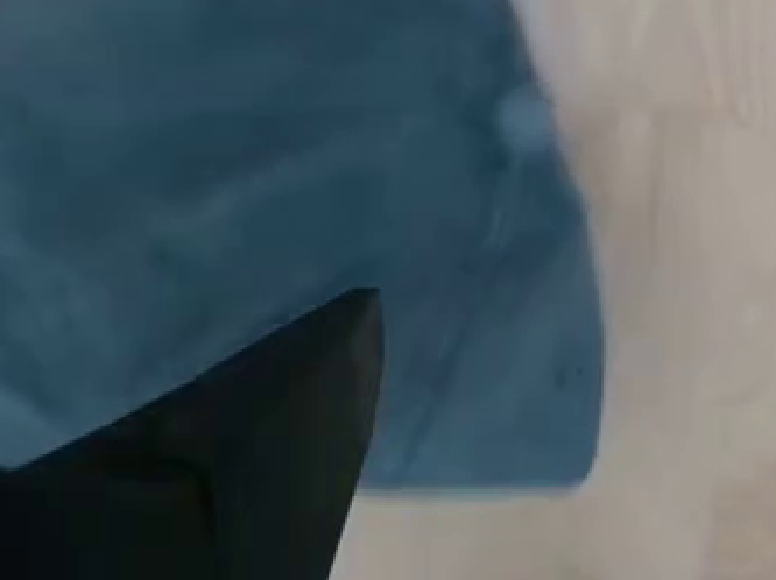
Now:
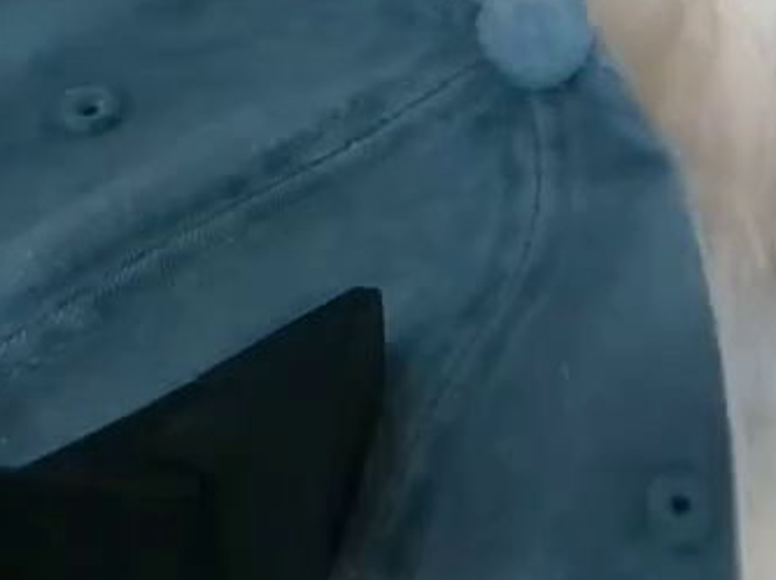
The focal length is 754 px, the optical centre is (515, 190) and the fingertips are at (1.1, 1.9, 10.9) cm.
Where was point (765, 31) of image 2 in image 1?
[637, 151]
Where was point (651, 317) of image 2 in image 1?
[567, 294]
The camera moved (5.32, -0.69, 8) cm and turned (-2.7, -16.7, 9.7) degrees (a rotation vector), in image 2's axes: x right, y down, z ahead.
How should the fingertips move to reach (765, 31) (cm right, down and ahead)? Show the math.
In image 1: (637, 151)
Lens distortion: small
With the camera's turn undone = (637, 151) rotated by (2.7, 16.7, -9.7) degrees = (868, 68)
Disparity in x = 868 − 765 = 103 px
Pixels from centre = 868 − 515 = 353 px
Depth = (focal length × move right − pixels from centre × move ahead) / disparity = (754 × 5.32 − 353 × 8) / 103 = (4011.28 − 2824) / 103 = 1187.28 / 103 = 11.5 cm
Right of the camera = (x − centre x) × depth / focal length = (765 − 515) × 11.5 / 754 = 3.8 cm
Down from the camera = (y − centre y) × depth / focal length = (31 − 190) × 11.5 / 754 = -2.4 cm
Offset = (right, down, depth) − fingertips = (3.8, -2.4, 11.5) − (1.1, 1.9, 10.9) = (2.7, -4.3, 0.6) cm
If I closed now, would that point be between the fingertips? no
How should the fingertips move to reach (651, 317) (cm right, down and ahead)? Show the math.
In image 1: (567, 294)
Lens distortion: small
With the camera's turn undone = (567, 294) rotated by (2.7, 16.7, -9.7) degrees = (813, 233)
Disparity in x = 813 − 651 = 162 px
Pixels from centre = 813 − 515 = 298 px
Depth = (focal length × move right − pixels from centre × move ahead) / disparity = (754 × 5.32 − 298 × 8) / 162 = (4011.28 − 2384) / 162 = 1627.28 / 162 = 10.0 cm
Right of the camera = (x − centre x) × depth / focal length = (651 − 515) × 10.0 / 754 = 1.8 cm
Down from the camera = (y − centre y) × depth / focal length = (317 − 190) × 10.0 / 754 = 1.7 cm
Offset = (right, down, depth) − fingertips = (1.8, 1.7, 10.0) − (1.1, 1.9, 10.9) = (0.7, -0.2, -0.9) cm
If I closed now, would that point be between the fingertips? yes
